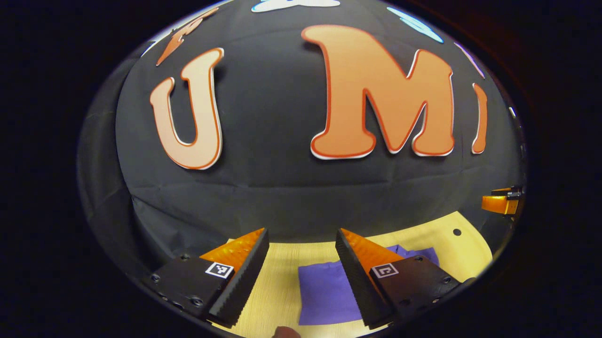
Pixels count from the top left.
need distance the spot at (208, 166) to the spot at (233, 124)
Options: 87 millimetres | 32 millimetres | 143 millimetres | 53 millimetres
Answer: 143 millimetres
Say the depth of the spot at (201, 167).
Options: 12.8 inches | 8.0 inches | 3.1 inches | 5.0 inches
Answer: 12.8 inches
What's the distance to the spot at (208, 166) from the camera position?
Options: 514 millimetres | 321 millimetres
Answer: 321 millimetres
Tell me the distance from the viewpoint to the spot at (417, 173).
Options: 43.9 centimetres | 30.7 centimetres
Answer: 30.7 centimetres
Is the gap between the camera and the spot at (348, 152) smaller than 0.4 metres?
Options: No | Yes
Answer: Yes
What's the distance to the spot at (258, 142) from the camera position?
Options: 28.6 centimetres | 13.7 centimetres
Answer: 28.6 centimetres
